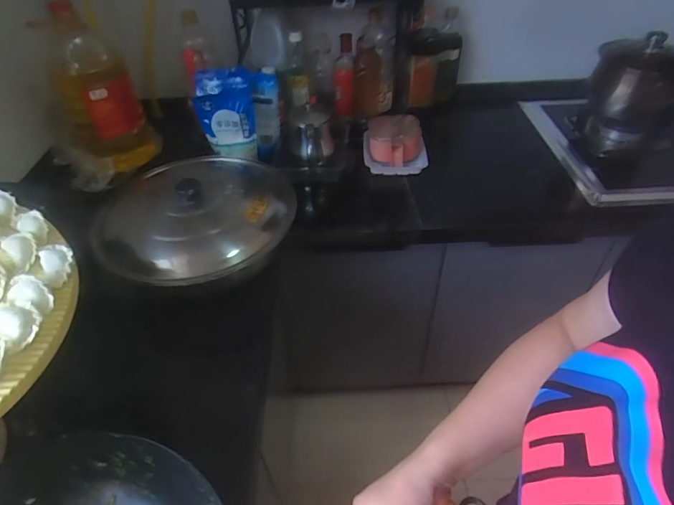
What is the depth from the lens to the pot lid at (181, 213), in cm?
71.8
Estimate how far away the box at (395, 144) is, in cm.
95.9
